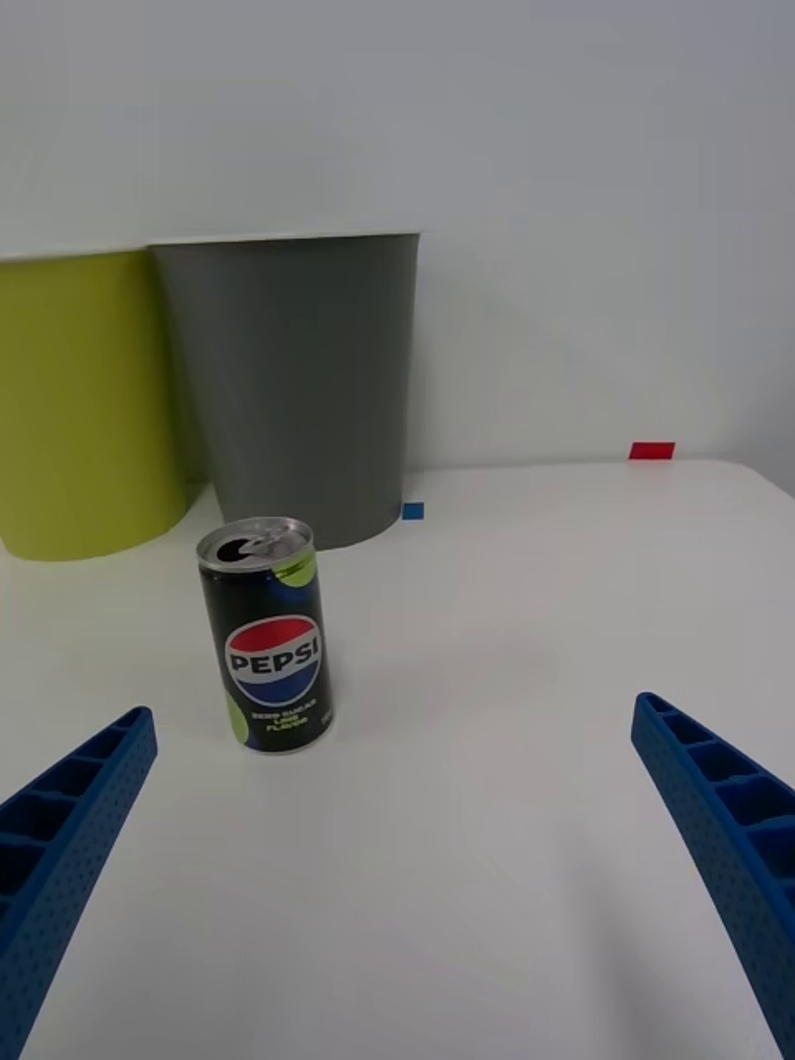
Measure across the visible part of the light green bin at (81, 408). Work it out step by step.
Real size ~ 23.0 cm
Opposite edges: (102, 254), (102, 555)
Apparent size = 555 - 254 = 301 px
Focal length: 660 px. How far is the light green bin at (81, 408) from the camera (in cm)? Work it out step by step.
Depth = focal length * real size / apparent size = 660 * 23.0 / 301 = 50.4 cm
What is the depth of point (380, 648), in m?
0.39
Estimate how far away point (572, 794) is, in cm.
28.2
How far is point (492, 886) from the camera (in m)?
0.24
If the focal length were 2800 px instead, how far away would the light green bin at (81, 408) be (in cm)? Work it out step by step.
Depth = focal length * real size / apparent size = 2800 * 23.0 / 301 = 214.0 cm
